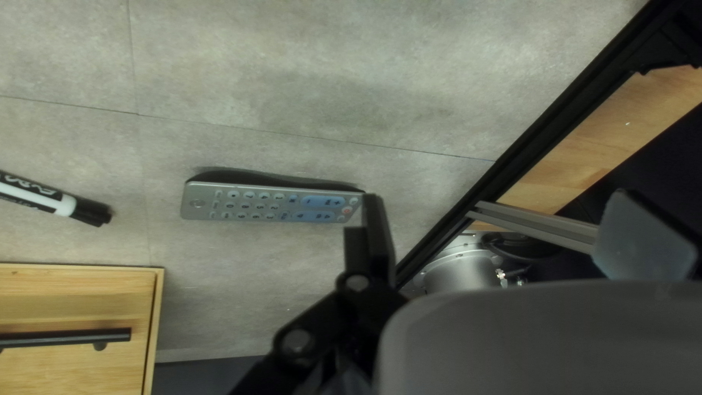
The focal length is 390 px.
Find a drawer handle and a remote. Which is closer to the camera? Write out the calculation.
Drawer handle: pixel (98, 336), depth: about 34.7 cm
Remote: pixel (227, 195), depth: about 30.3 cm
Depths: 30.3 < 34.7
Answer: remote
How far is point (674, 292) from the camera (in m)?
0.084
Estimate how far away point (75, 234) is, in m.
0.359
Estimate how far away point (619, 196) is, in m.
0.144
